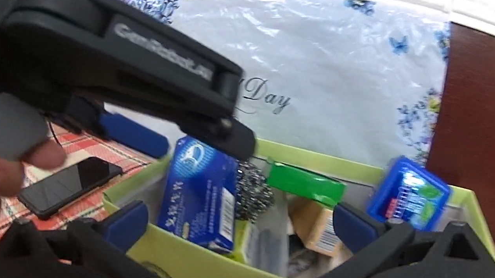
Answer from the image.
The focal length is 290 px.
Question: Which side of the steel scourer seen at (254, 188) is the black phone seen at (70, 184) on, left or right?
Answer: left

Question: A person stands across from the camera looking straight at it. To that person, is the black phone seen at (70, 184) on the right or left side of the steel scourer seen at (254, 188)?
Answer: right

